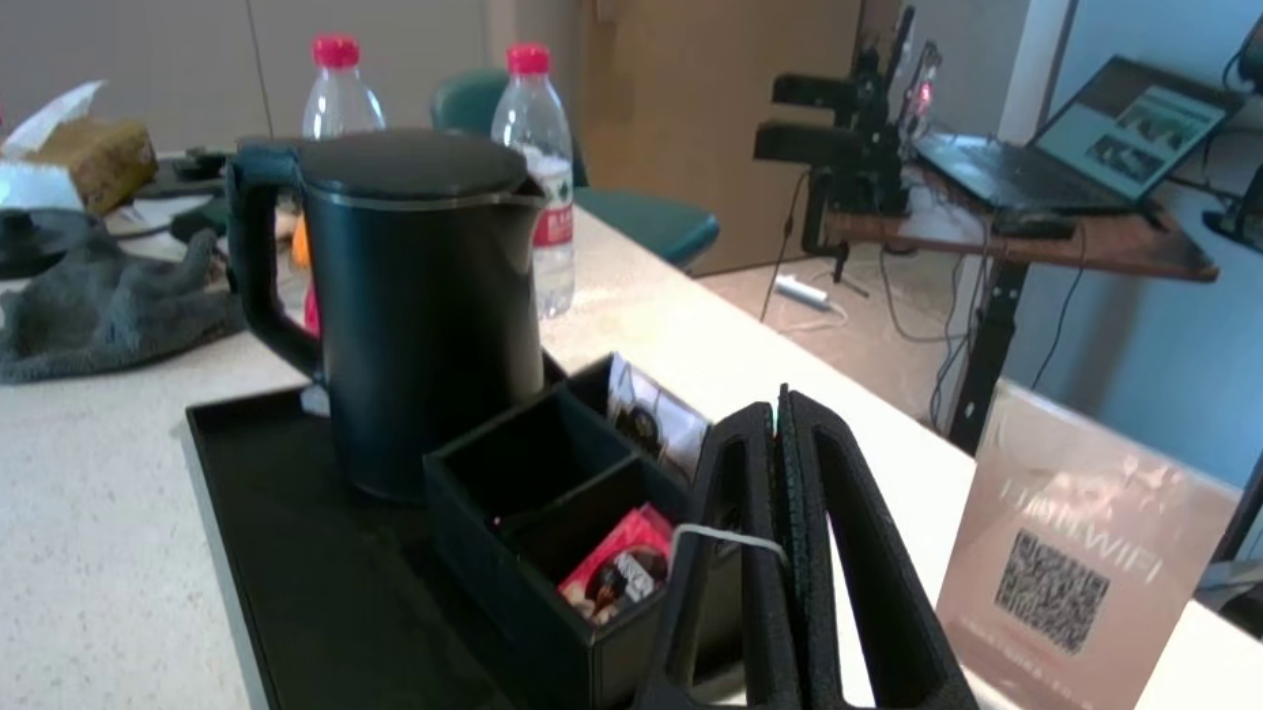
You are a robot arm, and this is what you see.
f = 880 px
A horizontal scan of the image sees the matte black kettle before the QR sign. At which edge, left or right, does the scan finish?
a: left b: right

b

When resizing the outline of the matte black kettle to match the QR sign, would a scale factor above 1 be an error?
a: no b: yes

b

If this shot were displayed mirrored, like a selfie preview, is the matte black kettle on the right or left of the QR sign?
a: left b: right

b

Which item needs a wide doorway for the arm to carry it through, the matte black kettle or the QR sign?
a: the QR sign b: the matte black kettle

b

With y measured upward from the image's bottom edge, which of the QR sign or the matte black kettle comes first when sorting by y descending?
a: the QR sign b: the matte black kettle

b

